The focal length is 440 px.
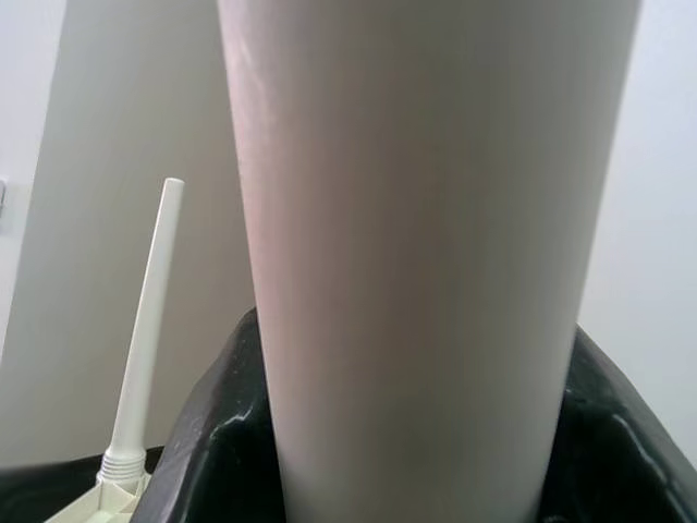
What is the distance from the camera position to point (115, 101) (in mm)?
801

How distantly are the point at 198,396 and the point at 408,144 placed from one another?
4.6 cm

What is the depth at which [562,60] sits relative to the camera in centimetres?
4.4

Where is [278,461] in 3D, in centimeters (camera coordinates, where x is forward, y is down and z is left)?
(5.9, 2.8, 1.0)

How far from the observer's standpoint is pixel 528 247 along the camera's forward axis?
5.1cm

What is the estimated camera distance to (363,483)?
0.055 metres

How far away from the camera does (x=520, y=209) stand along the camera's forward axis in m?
0.049

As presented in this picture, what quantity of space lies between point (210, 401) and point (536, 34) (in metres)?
0.059

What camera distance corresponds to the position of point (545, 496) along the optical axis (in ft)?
0.201

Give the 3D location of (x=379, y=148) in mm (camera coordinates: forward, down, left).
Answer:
(45, -11, -3)

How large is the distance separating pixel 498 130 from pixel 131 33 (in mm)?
951

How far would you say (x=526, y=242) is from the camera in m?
0.051

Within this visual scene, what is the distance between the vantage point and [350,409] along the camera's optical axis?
52 mm

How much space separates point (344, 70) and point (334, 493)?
5.0 centimetres

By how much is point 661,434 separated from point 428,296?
0.127ft

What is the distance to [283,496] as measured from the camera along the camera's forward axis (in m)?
0.061

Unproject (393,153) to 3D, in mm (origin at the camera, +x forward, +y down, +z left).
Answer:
(45, -11, -5)
